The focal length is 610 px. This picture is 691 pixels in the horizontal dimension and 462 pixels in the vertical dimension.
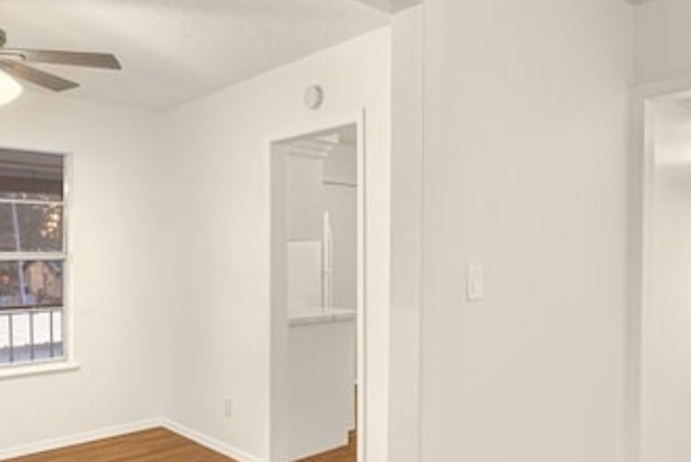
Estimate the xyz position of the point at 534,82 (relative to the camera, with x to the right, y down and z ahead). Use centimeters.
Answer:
(71, -55, 223)

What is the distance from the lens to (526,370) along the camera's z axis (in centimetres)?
216

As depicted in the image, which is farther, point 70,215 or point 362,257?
point 70,215

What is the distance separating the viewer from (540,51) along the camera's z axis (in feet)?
7.41

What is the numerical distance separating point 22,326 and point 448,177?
162 inches

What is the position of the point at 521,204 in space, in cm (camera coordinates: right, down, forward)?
(65, -9, 215)

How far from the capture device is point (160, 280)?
522cm

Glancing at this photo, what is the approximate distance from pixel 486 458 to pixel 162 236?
3.86 metres

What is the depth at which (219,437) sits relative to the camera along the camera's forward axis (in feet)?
14.7

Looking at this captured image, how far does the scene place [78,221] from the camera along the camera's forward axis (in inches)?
195

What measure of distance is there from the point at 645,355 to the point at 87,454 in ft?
12.7

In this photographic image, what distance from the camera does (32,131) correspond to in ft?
15.5

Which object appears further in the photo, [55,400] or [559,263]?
[55,400]

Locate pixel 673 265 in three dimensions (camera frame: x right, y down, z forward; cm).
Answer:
(176, 19, 308)

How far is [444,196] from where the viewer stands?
1862mm

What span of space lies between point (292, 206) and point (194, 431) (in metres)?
1.90

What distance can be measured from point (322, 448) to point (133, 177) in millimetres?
2664

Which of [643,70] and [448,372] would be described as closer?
[448,372]

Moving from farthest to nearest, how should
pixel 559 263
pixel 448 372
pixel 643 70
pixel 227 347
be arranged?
pixel 227 347 → pixel 643 70 → pixel 559 263 → pixel 448 372

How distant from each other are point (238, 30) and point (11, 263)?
2.73m

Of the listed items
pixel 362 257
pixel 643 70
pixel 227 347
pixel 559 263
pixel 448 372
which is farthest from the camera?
pixel 227 347

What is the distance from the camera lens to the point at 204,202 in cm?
473

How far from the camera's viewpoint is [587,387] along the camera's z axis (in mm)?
2473
